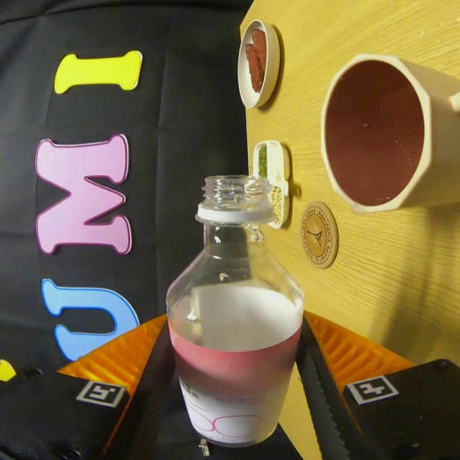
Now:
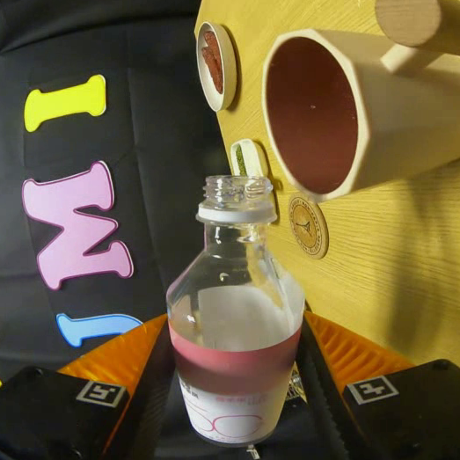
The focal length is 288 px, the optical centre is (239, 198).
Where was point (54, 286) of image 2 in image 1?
[47, 250]
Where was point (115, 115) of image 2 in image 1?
[145, 93]
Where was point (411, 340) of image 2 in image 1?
hidden
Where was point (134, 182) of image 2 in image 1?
[150, 161]
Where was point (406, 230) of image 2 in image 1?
[416, 255]
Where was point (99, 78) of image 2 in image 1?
[137, 54]
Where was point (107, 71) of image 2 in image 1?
[146, 49]
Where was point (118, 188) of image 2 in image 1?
[133, 164]
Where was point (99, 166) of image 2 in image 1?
[119, 139]
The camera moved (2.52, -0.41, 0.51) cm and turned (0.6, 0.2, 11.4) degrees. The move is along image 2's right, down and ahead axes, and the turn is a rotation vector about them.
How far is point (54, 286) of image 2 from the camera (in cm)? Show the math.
Match in image 1: (47, 250)
Lens distortion: too large to triangulate
Estimated depth ≈ 65.4 cm
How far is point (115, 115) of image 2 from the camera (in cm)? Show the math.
Match in image 1: (145, 93)
Lens distortion: too large to triangulate
Estimated depth ≈ 76.4 cm
